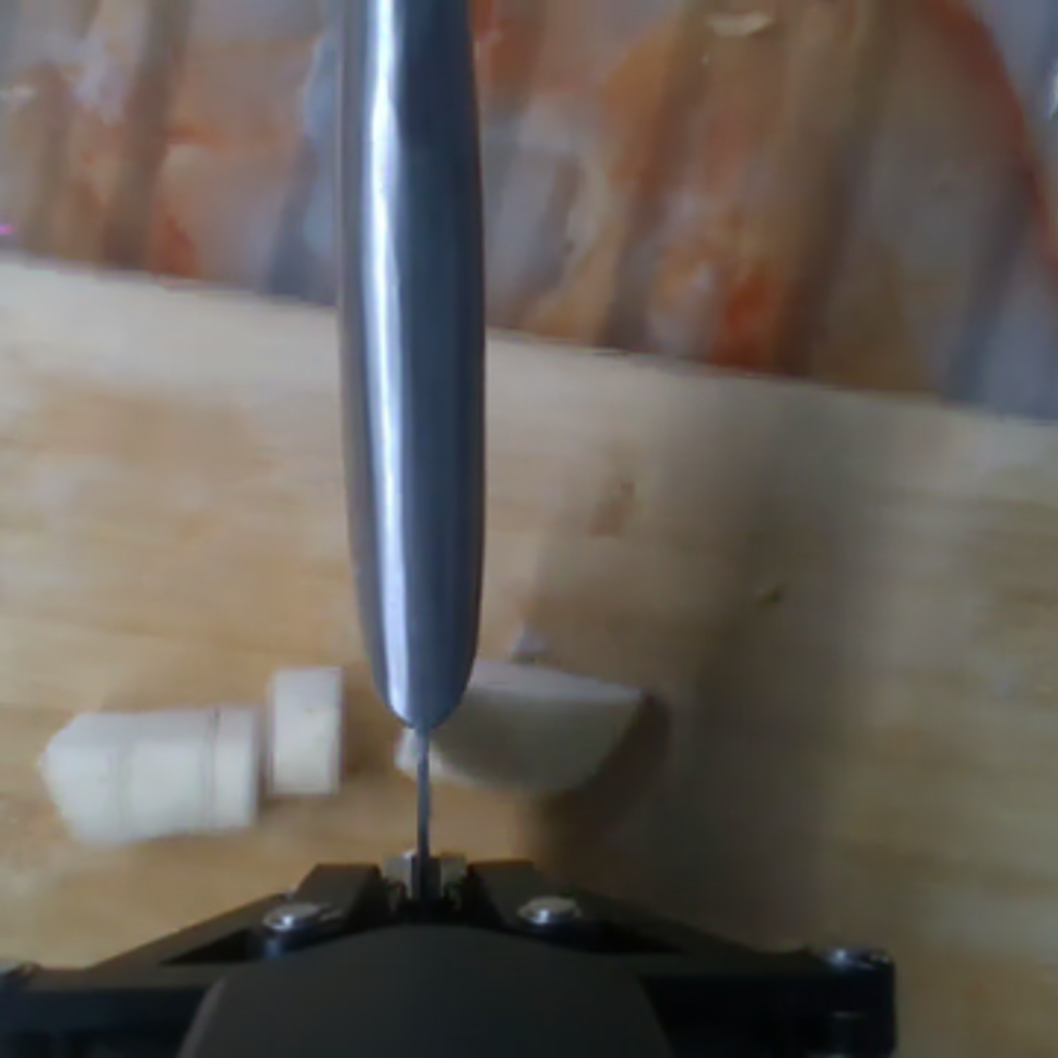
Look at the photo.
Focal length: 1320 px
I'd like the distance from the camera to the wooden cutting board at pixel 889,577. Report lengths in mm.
Approximately 294 mm.
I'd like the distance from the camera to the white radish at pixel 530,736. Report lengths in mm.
Approximately 297 mm.
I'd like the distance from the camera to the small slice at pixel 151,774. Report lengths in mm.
Approximately 274 mm.
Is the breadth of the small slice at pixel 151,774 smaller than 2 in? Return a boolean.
True
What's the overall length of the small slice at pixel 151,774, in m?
Roughly 0.044 m.
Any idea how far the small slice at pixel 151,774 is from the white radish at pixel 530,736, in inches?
I get 3.3 in.
